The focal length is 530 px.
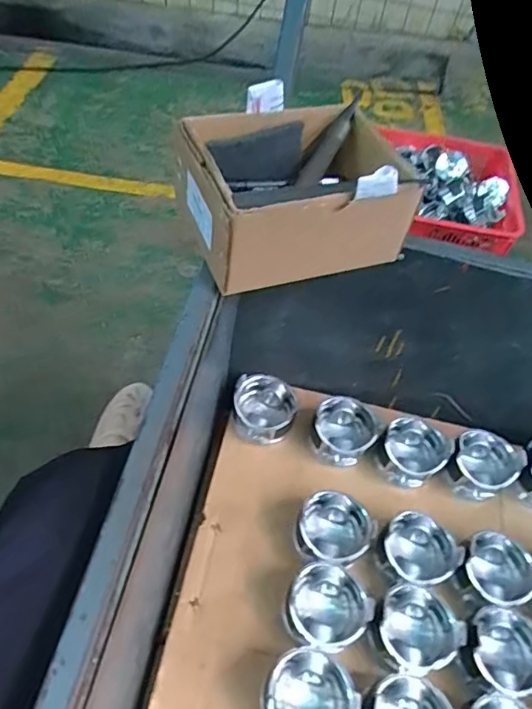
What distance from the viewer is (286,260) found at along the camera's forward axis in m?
0.48

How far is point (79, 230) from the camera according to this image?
1564 mm

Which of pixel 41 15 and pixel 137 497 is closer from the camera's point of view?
pixel 137 497

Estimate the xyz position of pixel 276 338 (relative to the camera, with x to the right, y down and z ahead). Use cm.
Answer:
(1.5, -2.2, 72.2)

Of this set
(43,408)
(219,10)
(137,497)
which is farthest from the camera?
(219,10)

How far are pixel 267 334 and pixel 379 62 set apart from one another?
2.05 metres

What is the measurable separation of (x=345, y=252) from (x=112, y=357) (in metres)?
0.91

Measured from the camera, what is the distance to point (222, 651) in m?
0.58

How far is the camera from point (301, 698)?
55.1 cm

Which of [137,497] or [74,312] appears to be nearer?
[137,497]

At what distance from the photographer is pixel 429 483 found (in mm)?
752

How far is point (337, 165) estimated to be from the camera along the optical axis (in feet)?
1.92

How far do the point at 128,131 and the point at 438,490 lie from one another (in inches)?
65.54

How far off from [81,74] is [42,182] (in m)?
0.54

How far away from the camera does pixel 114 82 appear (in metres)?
1.91

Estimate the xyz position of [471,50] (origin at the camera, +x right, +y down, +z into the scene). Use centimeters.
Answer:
(84.4, -124.6, 216.9)

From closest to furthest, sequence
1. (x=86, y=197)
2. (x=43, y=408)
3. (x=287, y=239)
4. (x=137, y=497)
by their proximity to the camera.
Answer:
(x=137, y=497) < (x=287, y=239) < (x=43, y=408) < (x=86, y=197)

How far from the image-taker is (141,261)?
4.949 ft

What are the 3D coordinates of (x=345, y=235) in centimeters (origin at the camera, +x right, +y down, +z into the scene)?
(7.3, -10.8, 48.4)

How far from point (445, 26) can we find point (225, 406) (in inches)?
90.95

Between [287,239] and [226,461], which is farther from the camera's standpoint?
[226,461]

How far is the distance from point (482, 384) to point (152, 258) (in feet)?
3.42

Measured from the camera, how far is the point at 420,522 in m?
0.65
